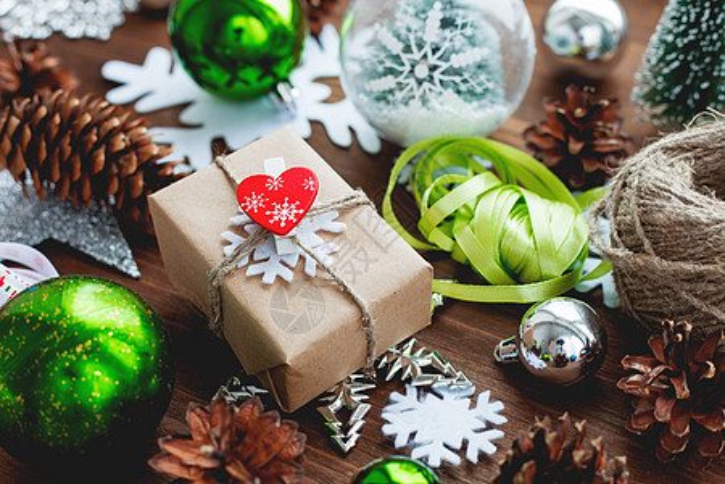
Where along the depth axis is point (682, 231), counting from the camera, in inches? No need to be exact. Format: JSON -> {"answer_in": 18}
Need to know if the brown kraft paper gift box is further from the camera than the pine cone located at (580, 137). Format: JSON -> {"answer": false}
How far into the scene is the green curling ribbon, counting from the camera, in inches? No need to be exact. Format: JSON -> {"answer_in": 20}
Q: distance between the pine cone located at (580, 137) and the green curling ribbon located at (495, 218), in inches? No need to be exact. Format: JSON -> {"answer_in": 3}
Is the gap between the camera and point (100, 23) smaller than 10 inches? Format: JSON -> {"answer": false}
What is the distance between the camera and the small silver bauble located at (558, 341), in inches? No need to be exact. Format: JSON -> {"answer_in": 18}
